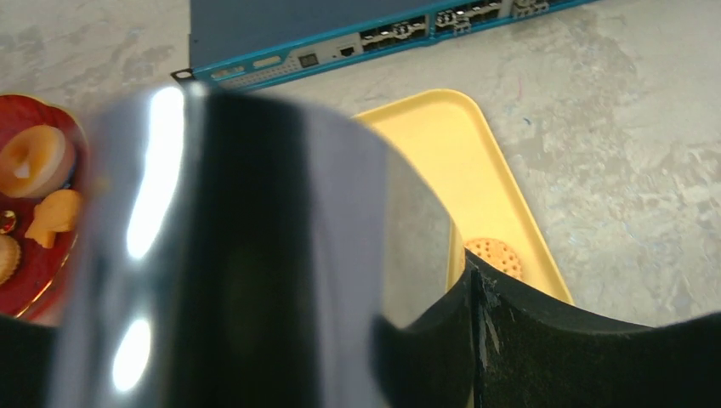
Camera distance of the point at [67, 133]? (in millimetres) Around 327 mm.
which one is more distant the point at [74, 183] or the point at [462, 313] The point at [74, 183], it's more distant.
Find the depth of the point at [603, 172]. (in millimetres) The depth is 277 mm.
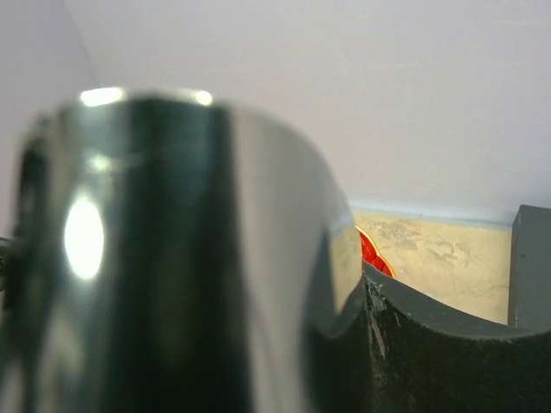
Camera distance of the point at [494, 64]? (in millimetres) Around 467 mm.
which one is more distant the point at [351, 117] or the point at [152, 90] The point at [152, 90], it's more distant.
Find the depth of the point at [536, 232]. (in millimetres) The depth is 507 mm.
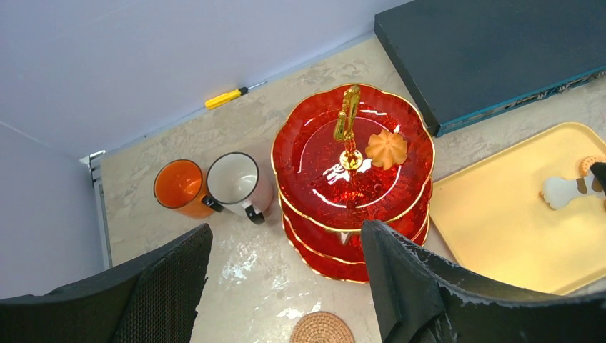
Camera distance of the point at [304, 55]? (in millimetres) Around 674 mm.
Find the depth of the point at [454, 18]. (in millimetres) The depth is 593 mm.
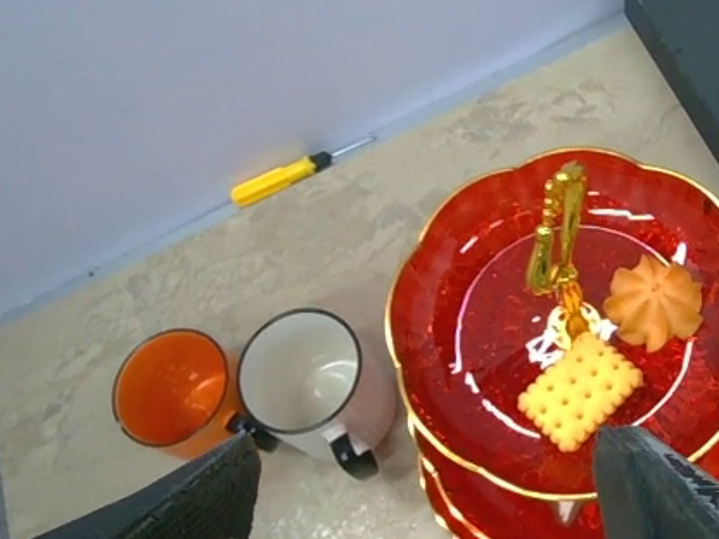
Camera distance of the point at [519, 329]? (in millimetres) Around 318 mm.
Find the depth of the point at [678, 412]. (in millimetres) The depth is 280 mm.
